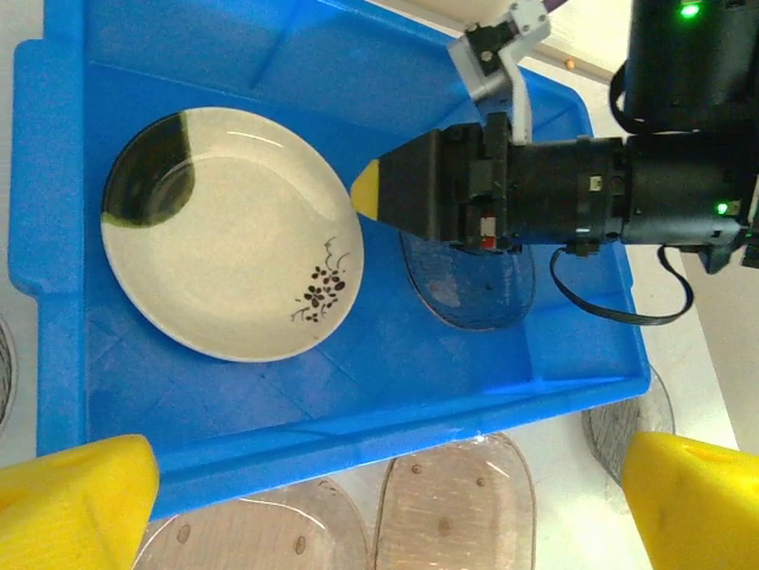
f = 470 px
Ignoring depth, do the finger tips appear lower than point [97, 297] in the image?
Yes.
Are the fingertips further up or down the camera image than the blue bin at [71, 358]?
In the camera image, the fingertips appear further down.
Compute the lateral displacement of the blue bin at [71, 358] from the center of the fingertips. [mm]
About 99 millimetres left.
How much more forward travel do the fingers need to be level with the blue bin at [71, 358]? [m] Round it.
0.05 metres along the approach axis.
